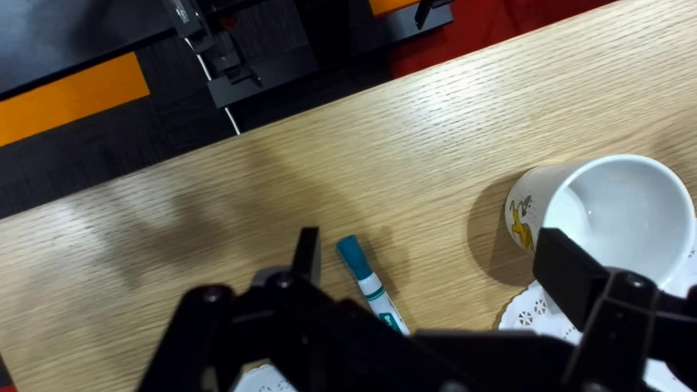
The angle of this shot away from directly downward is 7 degrees.
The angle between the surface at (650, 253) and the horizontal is 84 degrees.
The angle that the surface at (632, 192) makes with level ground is 78 degrees.
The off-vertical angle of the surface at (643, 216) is 9 degrees.
